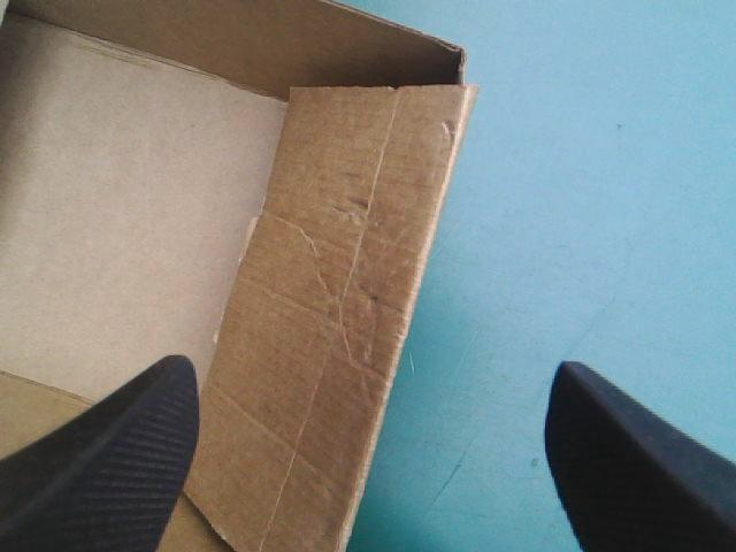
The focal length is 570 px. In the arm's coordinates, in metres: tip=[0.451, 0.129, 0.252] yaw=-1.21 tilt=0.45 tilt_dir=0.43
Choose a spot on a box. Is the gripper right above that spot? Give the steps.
Box: at (225, 169)
Spot straight below the gripper: (375, 369)
Error right in the image ~ -0.078 m
Error up in the image ~ 0.085 m
Image right, in the arm's axes = (cos(yaw), sin(yaw)) = (cos(-1.21), sin(-1.21)) = (0.353, -0.936)
Image up, in the arm's axes = (-sin(yaw), cos(yaw)) = (0.936, 0.353)
Move = error right * image right + error up * image up = -0.078 * (0.353, -0.936) + 0.085 * (0.936, 0.353) = (0.052, 0.103) m
Goal = tip + move = (0.451, 0.129) + (0.052, 0.103) = (0.503, 0.232) m
Length of the move = sqrt(0.052**2 + 0.103**2) = 0.115 m
Lined up (within 0.02 m)? 0.115 >= 0.02, so no
